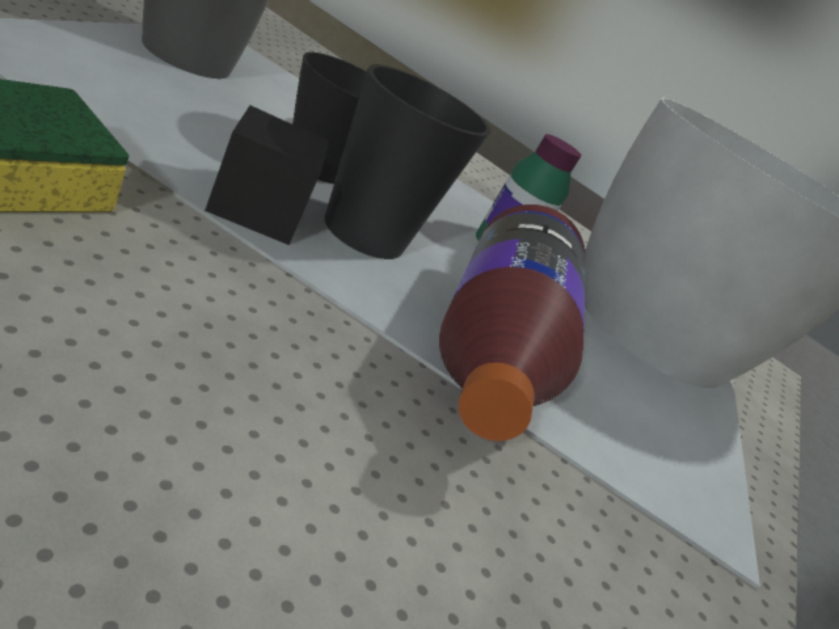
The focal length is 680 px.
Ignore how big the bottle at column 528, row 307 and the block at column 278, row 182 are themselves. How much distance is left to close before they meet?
92 mm
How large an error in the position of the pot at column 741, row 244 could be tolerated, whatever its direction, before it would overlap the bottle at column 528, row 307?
44 mm
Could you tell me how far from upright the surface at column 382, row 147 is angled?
7°
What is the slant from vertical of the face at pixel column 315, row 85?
11°
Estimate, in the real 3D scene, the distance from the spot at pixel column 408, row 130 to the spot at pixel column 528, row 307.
124 mm
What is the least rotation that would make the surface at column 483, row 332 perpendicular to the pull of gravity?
61°
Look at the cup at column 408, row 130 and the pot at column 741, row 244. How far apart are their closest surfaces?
117 mm
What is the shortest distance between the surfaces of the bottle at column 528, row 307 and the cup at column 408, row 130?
33 mm
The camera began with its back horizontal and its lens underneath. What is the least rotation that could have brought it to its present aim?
62°
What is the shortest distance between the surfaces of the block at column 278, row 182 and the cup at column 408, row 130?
10 mm
